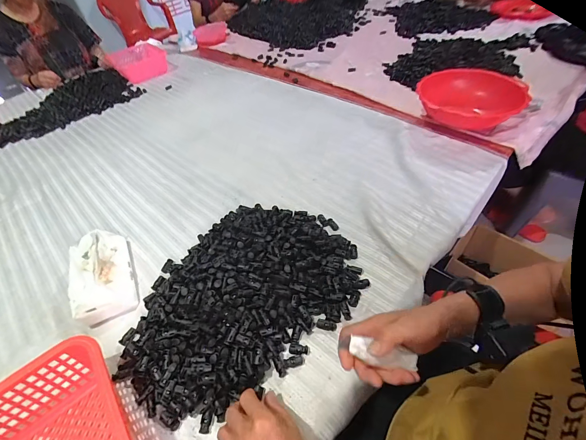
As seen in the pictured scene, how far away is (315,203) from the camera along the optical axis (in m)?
0.608

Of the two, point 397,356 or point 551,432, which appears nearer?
point 551,432

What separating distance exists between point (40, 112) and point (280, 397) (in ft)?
3.862

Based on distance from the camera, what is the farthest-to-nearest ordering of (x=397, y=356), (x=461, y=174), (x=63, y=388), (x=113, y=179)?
(x=113, y=179) → (x=461, y=174) → (x=63, y=388) → (x=397, y=356)

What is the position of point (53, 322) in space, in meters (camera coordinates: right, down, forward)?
(-0.404, 0.174, 0.492)

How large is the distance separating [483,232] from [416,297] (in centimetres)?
63.0

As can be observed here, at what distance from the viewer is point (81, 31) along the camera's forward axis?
1.322 meters

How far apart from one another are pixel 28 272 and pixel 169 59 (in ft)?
3.446

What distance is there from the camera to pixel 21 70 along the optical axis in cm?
129.1

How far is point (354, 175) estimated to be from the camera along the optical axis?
0.662 metres

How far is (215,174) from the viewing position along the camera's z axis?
697mm

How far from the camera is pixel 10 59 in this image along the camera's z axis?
1255 mm

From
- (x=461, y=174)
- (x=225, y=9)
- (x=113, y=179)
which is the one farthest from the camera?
(x=225, y=9)

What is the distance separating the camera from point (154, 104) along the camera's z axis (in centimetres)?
100.0

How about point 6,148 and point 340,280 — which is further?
point 6,148

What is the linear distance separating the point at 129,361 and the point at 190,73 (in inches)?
43.61

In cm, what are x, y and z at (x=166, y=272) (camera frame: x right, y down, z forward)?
(-22.9, 9.5, 52.8)

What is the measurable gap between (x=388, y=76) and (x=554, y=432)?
1.030m

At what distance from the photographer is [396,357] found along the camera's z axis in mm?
345

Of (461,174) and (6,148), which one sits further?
(6,148)

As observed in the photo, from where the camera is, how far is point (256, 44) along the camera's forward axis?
1.263 meters

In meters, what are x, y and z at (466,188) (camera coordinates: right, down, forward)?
(0.365, -0.066, 0.613)

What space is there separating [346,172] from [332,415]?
471mm
